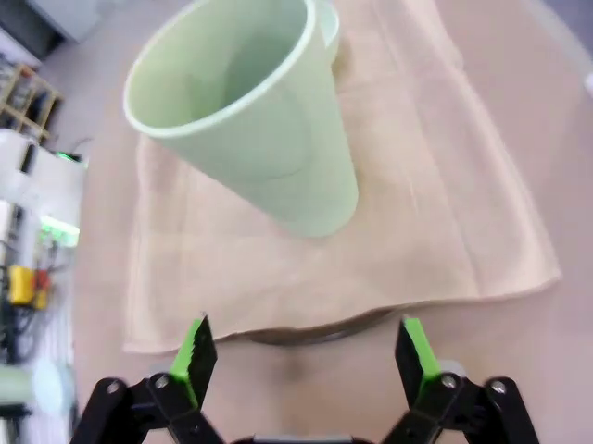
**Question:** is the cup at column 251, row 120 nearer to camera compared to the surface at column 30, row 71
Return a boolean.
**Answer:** True

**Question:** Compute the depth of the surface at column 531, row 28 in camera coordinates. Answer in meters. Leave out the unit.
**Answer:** 0.248

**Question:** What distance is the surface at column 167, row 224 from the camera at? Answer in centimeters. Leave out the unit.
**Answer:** 29.1

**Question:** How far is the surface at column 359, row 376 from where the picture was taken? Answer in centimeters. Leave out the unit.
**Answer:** 21.2

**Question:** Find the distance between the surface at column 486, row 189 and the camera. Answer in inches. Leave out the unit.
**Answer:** 8.2

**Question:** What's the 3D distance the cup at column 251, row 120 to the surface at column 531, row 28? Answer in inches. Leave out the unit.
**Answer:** 13.5

